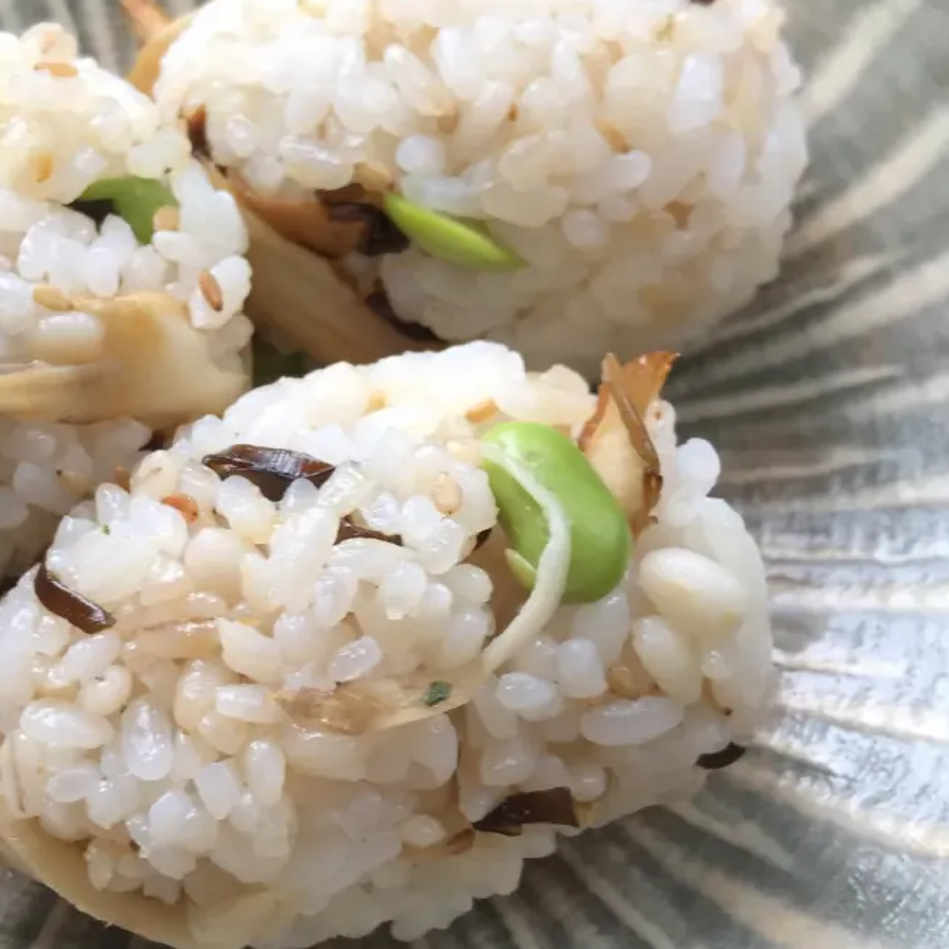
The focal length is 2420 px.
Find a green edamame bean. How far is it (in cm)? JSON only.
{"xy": [570, 495], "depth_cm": 18.2}
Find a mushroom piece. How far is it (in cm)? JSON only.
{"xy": [116, 375], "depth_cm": 19.5}
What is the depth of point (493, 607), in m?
0.184
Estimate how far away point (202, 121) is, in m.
0.210
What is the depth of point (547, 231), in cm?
20.7
